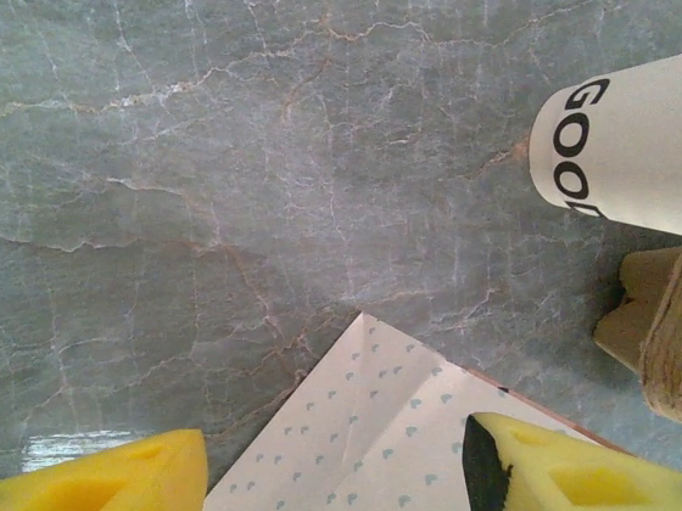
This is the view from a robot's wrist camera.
How far is the surface at 370,62 from me, looking through this camera? Answer in a sentence.
Answer: The camera is 7.4 in from the surface at 370,62.
What's the distance between the surface at 278,202 and the surface at 518,223? Tell me briefly.
Answer: Just about 5.1 in.
Which is nearer to the camera, would you say: the surface at 518,223 or the surface at 302,293? Answer in a sentence.
Answer: The surface at 302,293 is closest.
Could you figure out which of the surface at 278,202 and the surface at 588,274 is farther away? Answer in a sentence.
Answer: The surface at 588,274 is more distant.
the depth at the surface at 291,430? Tell me briefly.
Answer: Close to 7.2 in.
What's the z-distance of the surface at 43,274 from the camera? Tell me briefly.
Answer: Depth: 5.7 in.
How far do you reckon the surface at 588,274 is from the surface at 291,430? Tell me briefly.
Answer: Straight line: 7.7 in.
